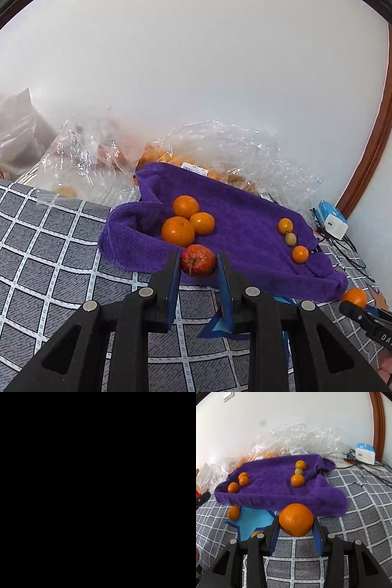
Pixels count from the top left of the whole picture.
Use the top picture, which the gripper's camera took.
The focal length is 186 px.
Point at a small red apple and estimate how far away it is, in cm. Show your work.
Location: (198, 261)
Endpoints: (181, 260), (216, 261)
Size in pixels = √((216 − 181)² + (261 − 260)²) = 35 px
Physical size ≈ 2.1 cm
Distance from the camera = focal length × physical size ÷ size in pixels = 186 × 2.1 ÷ 35 = 11.2 cm
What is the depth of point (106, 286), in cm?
14.9
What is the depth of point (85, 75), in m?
0.31
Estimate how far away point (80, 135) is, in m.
0.26
